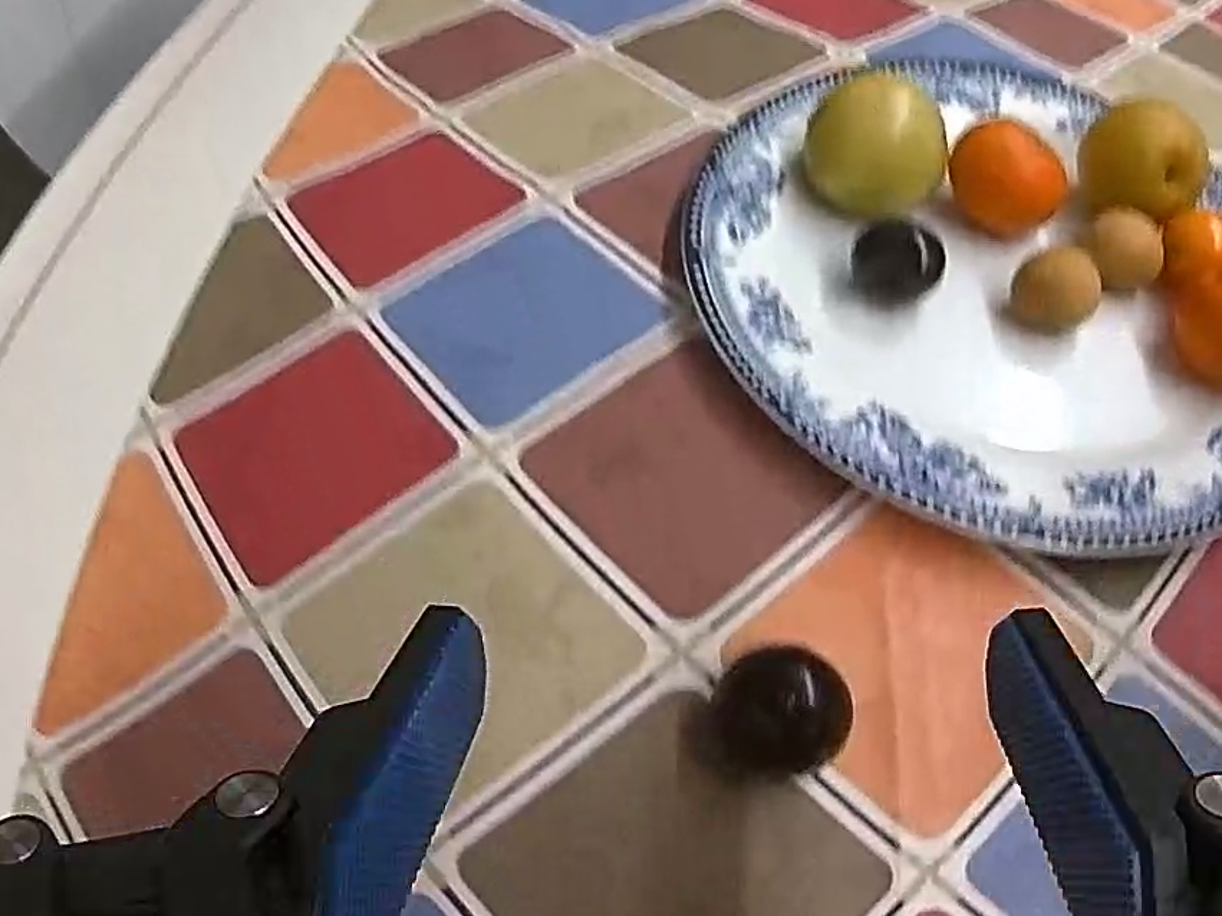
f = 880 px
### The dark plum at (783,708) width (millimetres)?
Somewhere near 30 mm.

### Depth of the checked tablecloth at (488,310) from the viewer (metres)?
Approximately 0.26 m.

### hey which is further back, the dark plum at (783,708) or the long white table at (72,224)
My answer is the long white table.

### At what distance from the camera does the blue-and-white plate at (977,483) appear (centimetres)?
Its depth is about 22 cm.

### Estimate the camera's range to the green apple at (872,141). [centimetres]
Somewhere near 27 cm.

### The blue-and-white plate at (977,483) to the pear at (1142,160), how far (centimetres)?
14 cm or so.

